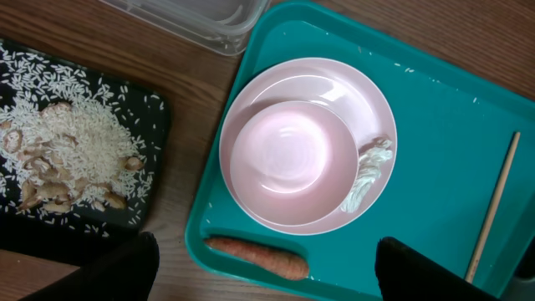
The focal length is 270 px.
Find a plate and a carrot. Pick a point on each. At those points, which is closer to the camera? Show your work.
Plate: at (320, 80), depth ~ 27.5 cm
Carrot: at (276, 260), depth ~ 30.3 cm
Depths: 27.5 < 30.3
Closer: plate
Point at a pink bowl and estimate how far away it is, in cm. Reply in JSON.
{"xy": [294, 158], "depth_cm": 29.3}
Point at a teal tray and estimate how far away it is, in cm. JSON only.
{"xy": [460, 115], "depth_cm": 31.1}
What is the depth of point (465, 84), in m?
0.296
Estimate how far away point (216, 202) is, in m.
0.301
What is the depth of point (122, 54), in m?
0.262
